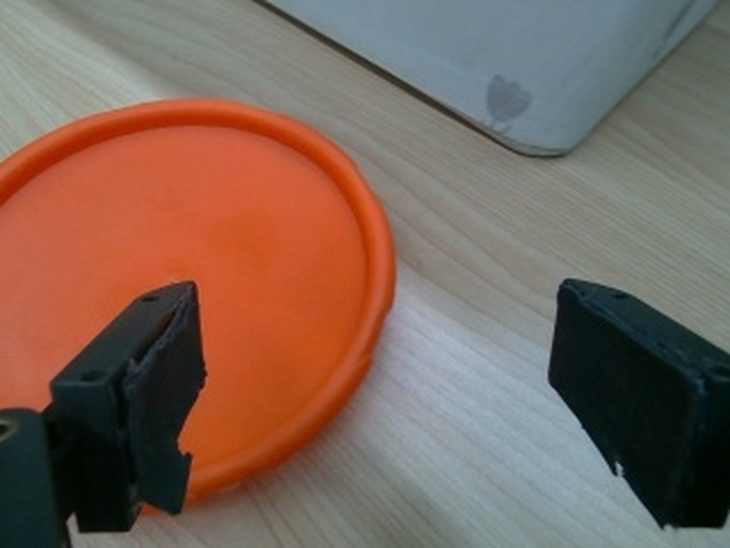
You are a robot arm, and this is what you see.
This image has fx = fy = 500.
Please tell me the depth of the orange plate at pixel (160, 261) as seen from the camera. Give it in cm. roughly 17.1 cm
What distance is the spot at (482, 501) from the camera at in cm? roughly 14.3 cm
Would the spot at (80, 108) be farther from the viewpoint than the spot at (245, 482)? yes
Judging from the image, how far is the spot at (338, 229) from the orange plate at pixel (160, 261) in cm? roughly 6.4 cm
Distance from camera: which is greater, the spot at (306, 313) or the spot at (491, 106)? the spot at (491, 106)
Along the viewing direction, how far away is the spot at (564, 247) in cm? roughly 19.3 cm
